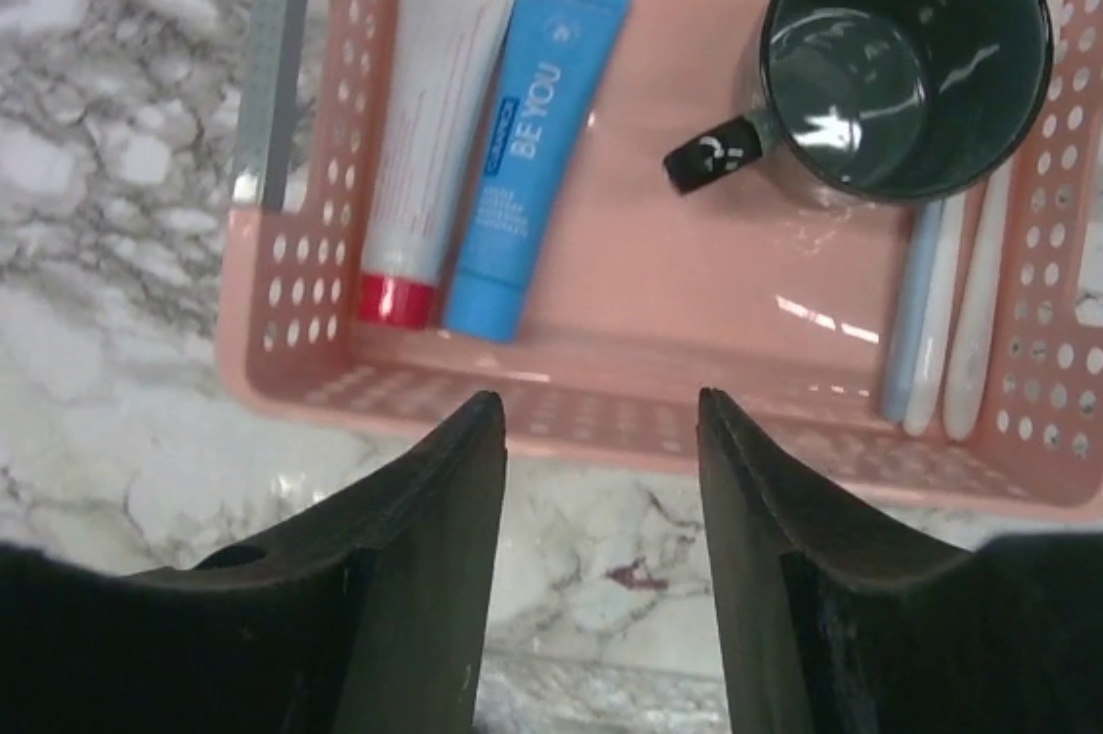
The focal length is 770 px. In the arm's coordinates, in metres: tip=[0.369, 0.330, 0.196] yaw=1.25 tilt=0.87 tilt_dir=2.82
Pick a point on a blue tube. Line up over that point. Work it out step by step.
Blue tube: pixel (567, 22)
Where the gripper would land: (620, 359)
Gap right in the picture ~ -0.019 m
Gap up in the picture ~ 0.136 m
Picture right, in the arm's axes = (cos(yaw), sin(yaw)) = (cos(1.25), sin(1.25)) = (0.315, 0.949)
Picture up, in the arm's axes = (-sin(yaw), cos(yaw)) = (-0.949, 0.315)
Move = gap right * picture right + gap up * picture up = -0.019 * (0.315, 0.949) + 0.136 * (-0.949, 0.315) = (-0.135, 0.025) m
Goal = tip + move = (0.369, 0.330) + (-0.135, 0.025) = (0.234, 0.355) m
Length of the move = sqrt((-0.135)**2 + 0.025**2) = 0.137 m
Lined up before the move (within 0.02 m)? 0.137 >= 0.02, so no
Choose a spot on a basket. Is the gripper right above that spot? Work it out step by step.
Basket: pixel (752, 295)
Where the gripper would land: (620, 359)
Gap right in the picture ~ 0.056 m
Gap up in the picture ~ 0.026 m
Picture right, in the arm's axes = (cos(yaw), sin(yaw)) = (cos(1.25), sin(1.25)) = (0.315, 0.949)
Picture up, in the arm's axes = (-sin(yaw), cos(yaw)) = (-0.949, 0.315)
Move = gap right * picture right + gap up * picture up = 0.056 * (0.315, 0.949) + 0.026 * (-0.949, 0.315) = (-0.007, 0.061) m
Goal = tip + move = (0.369, 0.330) + (-0.007, 0.061) = (0.362, 0.391) m
Length of the move = sqrt((-0.007)**2 + 0.061**2) = 0.061 m
Lined up (within 0.02 m)? 0.061 >= 0.02, so no
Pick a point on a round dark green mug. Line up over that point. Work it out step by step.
Round dark green mug: pixel (895, 79)
Where the gripper would land: (620, 359)
Gap right in the picture ~ 0.112 m
Gap up in the picture ~ 0.112 m
Picture right, in the arm's axes = (cos(yaw), sin(yaw)) = (cos(1.25), sin(1.25)) = (0.315, 0.949)
Picture up, in the arm's axes = (-sin(yaw), cos(yaw)) = (-0.949, 0.315)
Move = gap right * picture right + gap up * picture up = 0.112 * (0.315, 0.949) + 0.112 * (-0.949, 0.315) = (-0.071, 0.142) m
Goal = tip + move = (0.369, 0.330) + (-0.071, 0.142) = (0.298, 0.472) m
Length of the move = sqrt((-0.071)**2 + 0.142**2) = 0.159 m
Lined up before the move (within 0.02 m)? 0.159 >= 0.02, so no
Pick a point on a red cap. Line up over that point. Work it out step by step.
Red cap: pixel (397, 303)
Where the gripper would land: (620, 359)
Gap right in the picture ~ -0.083 m
Gap up in the picture ~ 0.024 m
Picture right, in the arm's axes = (cos(yaw), sin(yaw)) = (cos(1.25), sin(1.25)) = (0.315, 0.949)
Picture up, in the arm's axes = (-sin(yaw), cos(yaw)) = (-0.949, 0.315)
Move = gap right * picture right + gap up * picture up = -0.083 * (0.315, 0.949) + 0.024 * (-0.949, 0.315) = (-0.049, -0.071) m
Goal = tip + move = (0.369, 0.330) + (-0.049, -0.071) = (0.320, 0.259) m
Length of the move = sqrt((-0.049)**2 + (-0.071)**2) = 0.086 m
Lined up before the move (within 0.02 m)? 0.086 >= 0.02, so no
